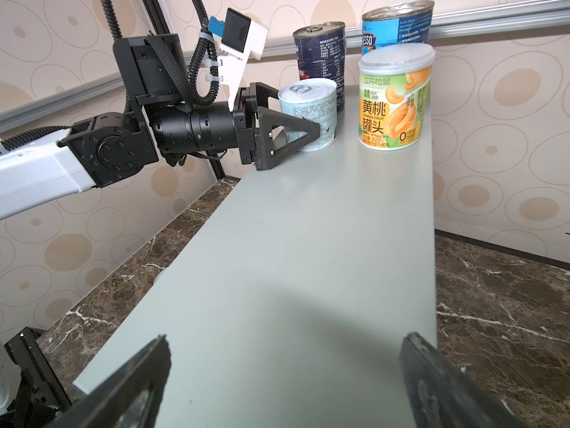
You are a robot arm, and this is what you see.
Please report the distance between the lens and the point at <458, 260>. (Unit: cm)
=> 54.8 cm
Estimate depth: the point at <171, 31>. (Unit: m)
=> 0.736 m
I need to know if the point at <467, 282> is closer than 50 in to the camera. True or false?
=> true
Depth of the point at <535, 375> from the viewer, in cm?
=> 38.2 cm
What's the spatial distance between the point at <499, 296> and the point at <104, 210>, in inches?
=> 40.5 in
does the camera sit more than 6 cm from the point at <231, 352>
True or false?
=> true
